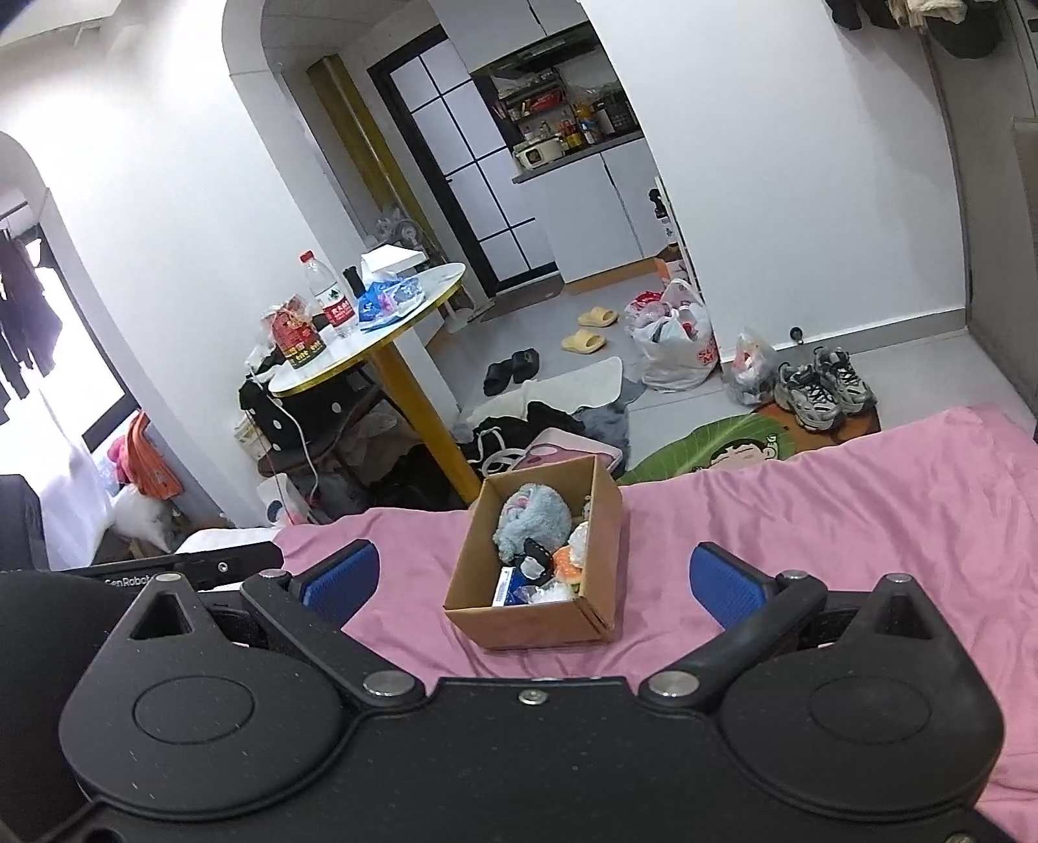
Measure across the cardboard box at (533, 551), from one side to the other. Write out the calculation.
Actual size ≈ 17.8 cm
Opposite edges: (462, 546), (618, 558)
Size in pixels = √((618 − 462)² + (558 − 546)²) = 156 px
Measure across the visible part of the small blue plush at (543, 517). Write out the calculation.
Actual size ≈ 8.8 cm
Opposite edges: (498, 526), (570, 513)
Size in pixels = √((570 − 498)² + (526 − 513)²) = 73 px
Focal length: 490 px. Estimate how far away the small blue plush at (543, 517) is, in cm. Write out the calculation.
Depth = focal length × actual size ÷ size in pixels = 490 × 8.8 ÷ 73 = 59.1 cm
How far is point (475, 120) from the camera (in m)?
2.61
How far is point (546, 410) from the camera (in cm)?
163.3
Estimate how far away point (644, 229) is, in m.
2.38
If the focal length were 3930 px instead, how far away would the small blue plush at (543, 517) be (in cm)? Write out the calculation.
Depth = focal length × actual size ÷ size in pixels = 3930 × 8.8 ÷ 73 = 473.8 cm
